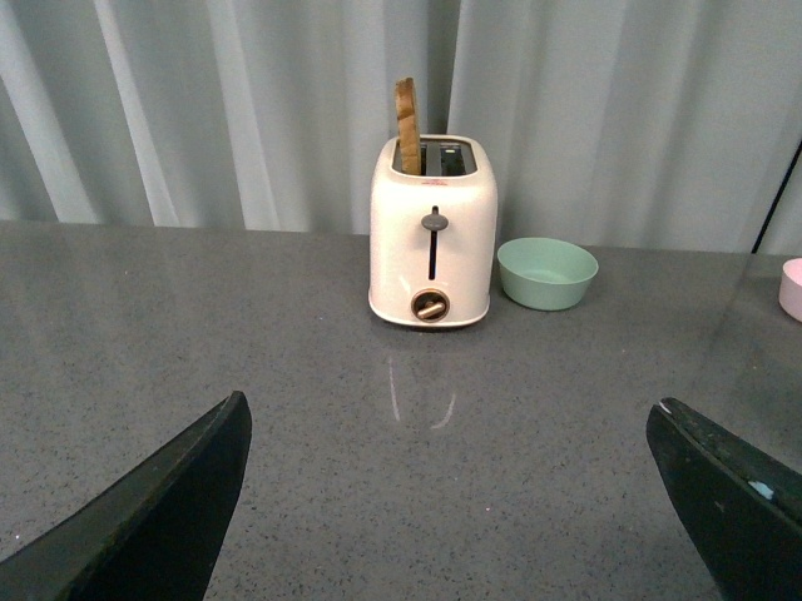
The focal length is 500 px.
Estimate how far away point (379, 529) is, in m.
0.347
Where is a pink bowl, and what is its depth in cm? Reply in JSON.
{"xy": [792, 269], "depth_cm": 61.0}
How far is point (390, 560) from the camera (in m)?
0.327
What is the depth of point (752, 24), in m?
0.591
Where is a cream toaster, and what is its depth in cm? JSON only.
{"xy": [432, 219], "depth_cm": 46.3}
